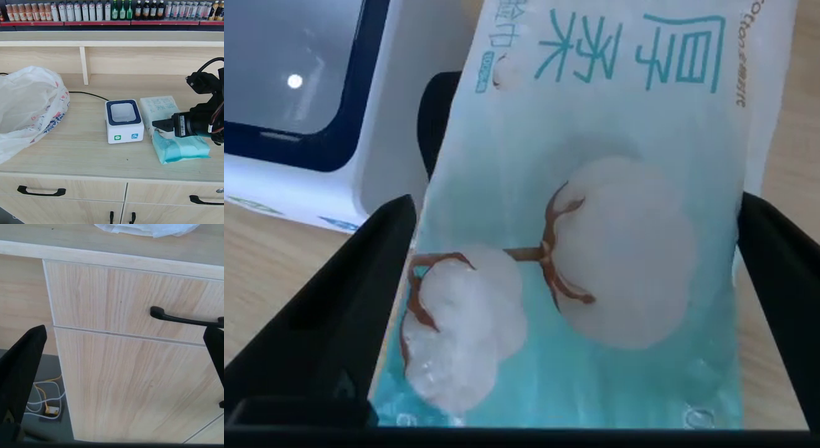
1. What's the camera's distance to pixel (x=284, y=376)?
7.0 cm.
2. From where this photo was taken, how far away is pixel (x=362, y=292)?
8.9 cm.
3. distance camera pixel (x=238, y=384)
6.8 cm.
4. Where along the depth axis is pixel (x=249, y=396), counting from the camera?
6.6 cm.
